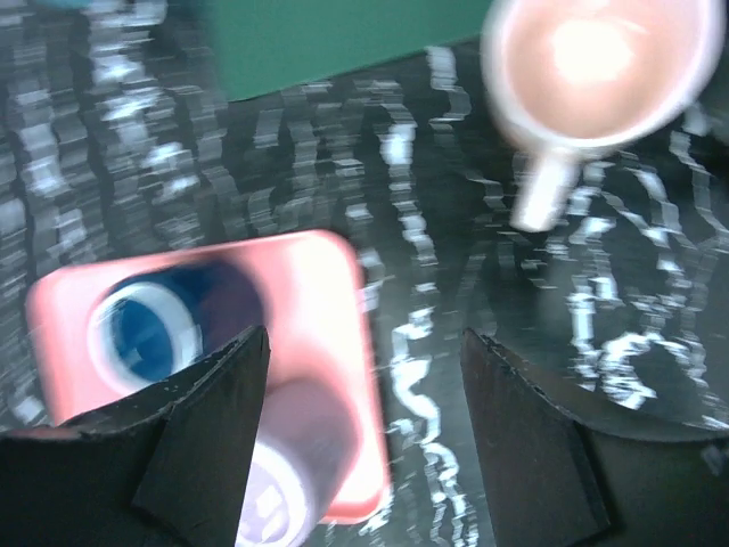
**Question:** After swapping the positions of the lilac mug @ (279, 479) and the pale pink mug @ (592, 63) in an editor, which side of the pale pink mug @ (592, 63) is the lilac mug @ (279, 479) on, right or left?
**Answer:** right

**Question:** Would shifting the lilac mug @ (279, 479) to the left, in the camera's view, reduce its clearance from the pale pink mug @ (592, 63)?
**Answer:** no

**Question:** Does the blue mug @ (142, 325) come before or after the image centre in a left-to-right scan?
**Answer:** before

